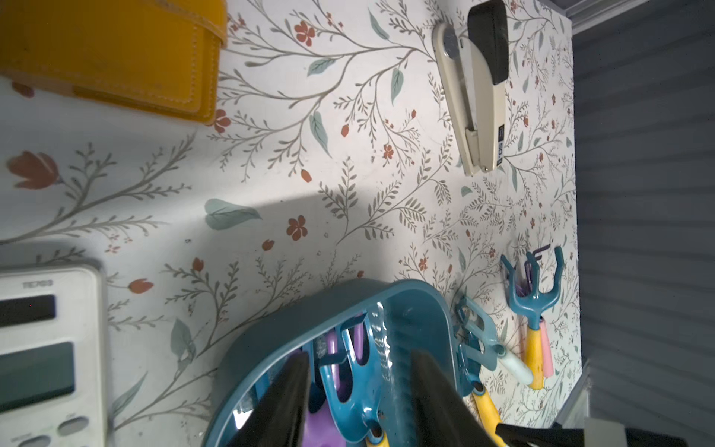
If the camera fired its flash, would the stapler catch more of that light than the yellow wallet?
no
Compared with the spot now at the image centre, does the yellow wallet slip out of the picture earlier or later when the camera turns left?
later
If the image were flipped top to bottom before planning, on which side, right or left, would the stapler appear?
right
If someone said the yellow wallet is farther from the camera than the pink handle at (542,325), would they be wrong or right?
wrong
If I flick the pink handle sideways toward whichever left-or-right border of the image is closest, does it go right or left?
right
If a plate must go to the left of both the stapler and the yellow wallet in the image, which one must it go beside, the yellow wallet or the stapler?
the yellow wallet
